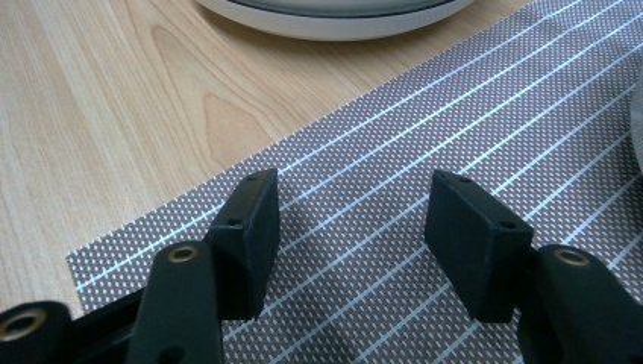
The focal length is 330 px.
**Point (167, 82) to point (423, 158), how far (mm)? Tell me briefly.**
Somewhere around 114 mm.

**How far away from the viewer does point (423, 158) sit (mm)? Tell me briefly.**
Close to 124 mm.

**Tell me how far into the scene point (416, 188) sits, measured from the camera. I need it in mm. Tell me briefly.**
Close to 117 mm.

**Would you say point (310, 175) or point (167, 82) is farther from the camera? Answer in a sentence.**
Point (167, 82) is the more distant one.

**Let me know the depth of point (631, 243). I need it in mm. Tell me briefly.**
106 mm, roughly.

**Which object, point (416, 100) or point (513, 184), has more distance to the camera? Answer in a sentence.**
The more distant is point (416, 100).

